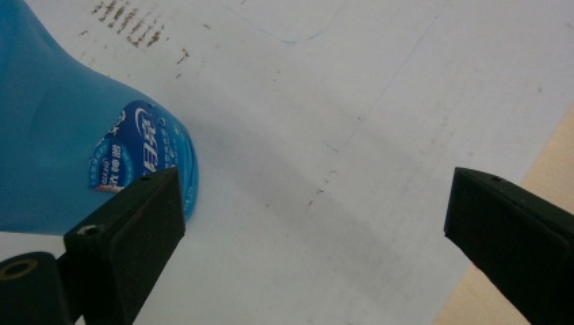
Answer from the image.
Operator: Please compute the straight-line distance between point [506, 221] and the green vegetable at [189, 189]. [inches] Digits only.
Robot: No green vegetable visible
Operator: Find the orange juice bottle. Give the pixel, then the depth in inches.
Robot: Orange juice bottle not visible
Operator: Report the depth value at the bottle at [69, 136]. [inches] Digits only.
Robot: 4.4
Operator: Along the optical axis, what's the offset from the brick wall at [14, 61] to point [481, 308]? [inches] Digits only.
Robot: No brick wall in this image
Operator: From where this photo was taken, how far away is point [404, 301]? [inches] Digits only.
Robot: 8.1
